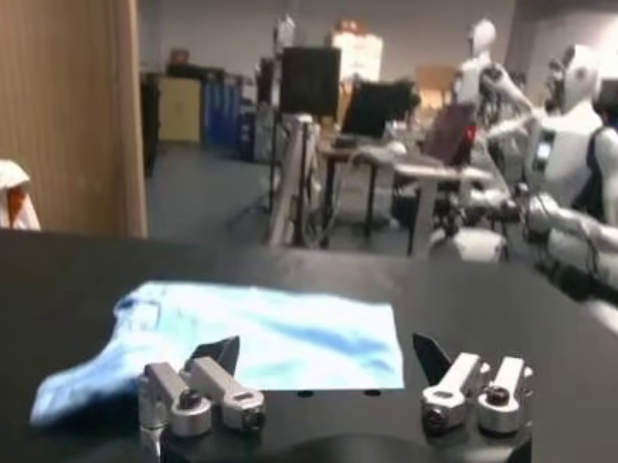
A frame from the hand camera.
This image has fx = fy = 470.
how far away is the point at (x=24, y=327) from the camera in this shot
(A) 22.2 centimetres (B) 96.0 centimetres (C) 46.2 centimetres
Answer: C
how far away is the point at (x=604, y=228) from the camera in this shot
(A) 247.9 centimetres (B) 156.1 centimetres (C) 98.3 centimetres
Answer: B
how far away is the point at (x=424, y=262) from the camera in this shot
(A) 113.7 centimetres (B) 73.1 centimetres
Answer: B
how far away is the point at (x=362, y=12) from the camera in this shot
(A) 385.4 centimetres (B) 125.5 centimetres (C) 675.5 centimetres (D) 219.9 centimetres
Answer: C
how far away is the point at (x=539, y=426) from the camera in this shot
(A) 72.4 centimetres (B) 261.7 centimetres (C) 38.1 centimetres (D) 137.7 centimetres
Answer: C
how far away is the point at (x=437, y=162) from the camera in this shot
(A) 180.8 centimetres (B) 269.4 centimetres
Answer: A
